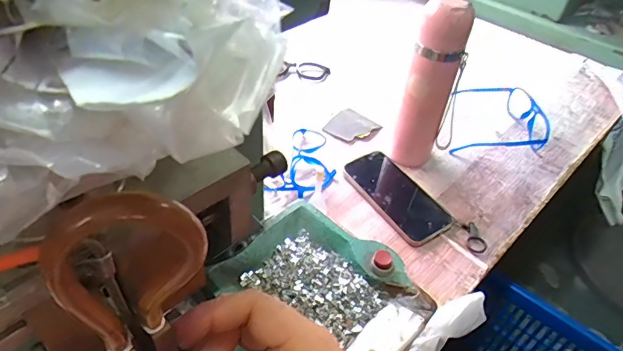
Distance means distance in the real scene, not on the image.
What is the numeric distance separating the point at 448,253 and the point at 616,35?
2.408ft

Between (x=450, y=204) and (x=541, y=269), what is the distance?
107.6 cm

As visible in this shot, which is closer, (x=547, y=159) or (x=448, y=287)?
(x=448, y=287)

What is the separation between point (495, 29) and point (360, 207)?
694 mm

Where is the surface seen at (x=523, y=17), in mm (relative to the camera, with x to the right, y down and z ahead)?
(511, -379, 1037)

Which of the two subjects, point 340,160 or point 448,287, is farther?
point 340,160

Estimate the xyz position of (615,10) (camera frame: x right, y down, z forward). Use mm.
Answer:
(716, -388, 1016)

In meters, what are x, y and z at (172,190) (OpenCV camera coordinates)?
(-0.051, 0.006, 0.157)

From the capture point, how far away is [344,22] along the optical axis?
1.21 meters

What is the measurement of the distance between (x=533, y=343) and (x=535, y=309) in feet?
0.35

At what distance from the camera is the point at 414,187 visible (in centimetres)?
61.4

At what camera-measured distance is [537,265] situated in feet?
4.81

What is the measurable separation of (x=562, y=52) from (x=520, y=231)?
588 mm

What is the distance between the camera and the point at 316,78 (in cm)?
81.6

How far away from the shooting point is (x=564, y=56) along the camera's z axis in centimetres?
98.8

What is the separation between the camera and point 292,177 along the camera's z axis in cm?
59.5

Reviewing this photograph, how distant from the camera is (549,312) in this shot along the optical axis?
877 mm

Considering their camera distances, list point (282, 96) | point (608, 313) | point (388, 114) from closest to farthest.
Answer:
point (388, 114) → point (282, 96) → point (608, 313)

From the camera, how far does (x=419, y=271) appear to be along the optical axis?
1.712 feet

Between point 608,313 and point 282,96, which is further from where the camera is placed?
point 608,313

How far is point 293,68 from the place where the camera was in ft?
2.68

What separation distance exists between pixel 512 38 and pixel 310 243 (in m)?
0.83

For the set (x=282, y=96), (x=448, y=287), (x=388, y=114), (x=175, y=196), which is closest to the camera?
(x=175, y=196)
